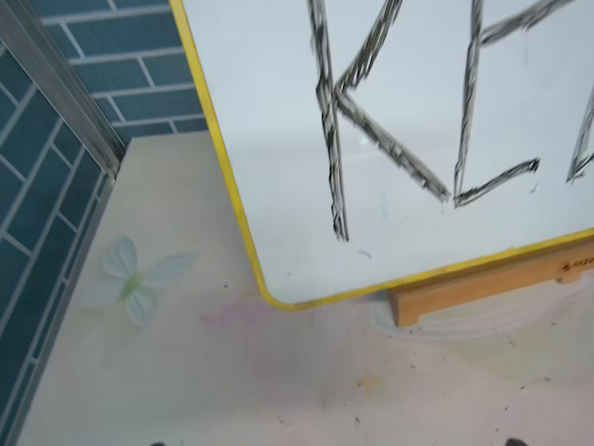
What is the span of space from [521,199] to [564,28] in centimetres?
9.9

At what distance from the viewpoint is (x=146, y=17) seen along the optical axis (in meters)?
0.410

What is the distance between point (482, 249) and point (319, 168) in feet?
0.462

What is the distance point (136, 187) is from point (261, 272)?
0.901ft

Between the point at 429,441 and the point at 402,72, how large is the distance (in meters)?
0.236

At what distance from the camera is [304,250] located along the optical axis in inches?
9.09

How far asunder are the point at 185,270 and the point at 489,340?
0.292 metres

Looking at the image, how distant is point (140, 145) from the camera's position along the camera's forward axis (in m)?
0.487

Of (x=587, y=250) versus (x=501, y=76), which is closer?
(x=501, y=76)

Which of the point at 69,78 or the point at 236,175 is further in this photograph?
the point at 69,78

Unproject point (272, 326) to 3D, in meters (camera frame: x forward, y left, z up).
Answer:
(0.299, 0.021, -0.088)

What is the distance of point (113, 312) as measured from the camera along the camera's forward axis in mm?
337

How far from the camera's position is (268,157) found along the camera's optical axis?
20.6cm

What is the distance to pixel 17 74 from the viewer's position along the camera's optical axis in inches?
16.71

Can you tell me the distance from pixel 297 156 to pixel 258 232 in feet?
0.174

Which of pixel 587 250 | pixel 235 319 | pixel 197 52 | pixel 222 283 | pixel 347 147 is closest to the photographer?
pixel 197 52

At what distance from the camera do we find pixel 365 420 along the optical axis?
241mm

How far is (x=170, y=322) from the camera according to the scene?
319 mm

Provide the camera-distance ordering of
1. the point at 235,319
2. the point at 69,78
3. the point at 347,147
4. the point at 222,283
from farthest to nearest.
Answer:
the point at 69,78, the point at 222,283, the point at 235,319, the point at 347,147

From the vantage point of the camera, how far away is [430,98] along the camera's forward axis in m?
0.200

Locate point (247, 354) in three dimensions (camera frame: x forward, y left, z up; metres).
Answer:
(0.289, 0.041, -0.107)

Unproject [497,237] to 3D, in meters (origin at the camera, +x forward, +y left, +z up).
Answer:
(0.239, -0.153, -0.011)

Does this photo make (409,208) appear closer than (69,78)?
Yes
